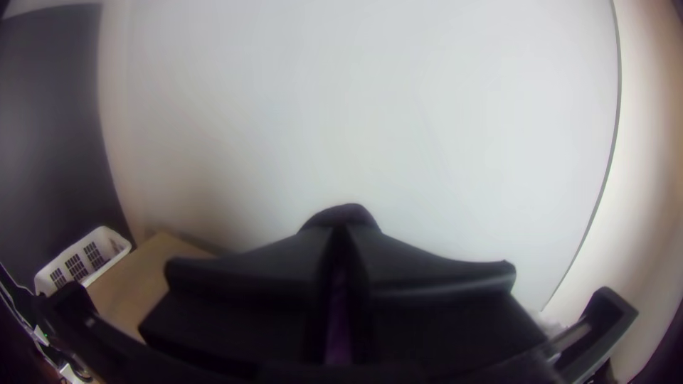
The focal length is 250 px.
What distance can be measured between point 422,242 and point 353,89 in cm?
42.9

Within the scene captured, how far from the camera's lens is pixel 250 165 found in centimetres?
67.0

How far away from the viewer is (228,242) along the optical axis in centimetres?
81.3

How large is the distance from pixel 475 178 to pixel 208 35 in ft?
2.725

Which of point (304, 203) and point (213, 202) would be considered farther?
point (213, 202)

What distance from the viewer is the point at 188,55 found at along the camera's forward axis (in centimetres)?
62.1

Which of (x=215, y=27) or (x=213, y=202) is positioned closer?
(x=215, y=27)

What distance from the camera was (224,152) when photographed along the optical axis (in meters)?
0.683

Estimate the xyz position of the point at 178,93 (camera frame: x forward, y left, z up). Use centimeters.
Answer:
(67.4, 56.0, 23.8)

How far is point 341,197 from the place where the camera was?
2.048 feet

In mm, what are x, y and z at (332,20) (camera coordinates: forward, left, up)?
(486, 22, 324)

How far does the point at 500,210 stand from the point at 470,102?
0.943 feet

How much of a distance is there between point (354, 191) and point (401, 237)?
0.587 feet

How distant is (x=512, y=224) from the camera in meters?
0.522

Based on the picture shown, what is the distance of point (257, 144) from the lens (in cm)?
64.2

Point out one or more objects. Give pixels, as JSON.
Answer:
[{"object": "dark grey panel", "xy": [50, 129]}]

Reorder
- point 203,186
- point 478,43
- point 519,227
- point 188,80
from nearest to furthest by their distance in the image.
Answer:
point 478,43 < point 519,227 < point 188,80 < point 203,186

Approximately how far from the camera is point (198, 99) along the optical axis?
655mm
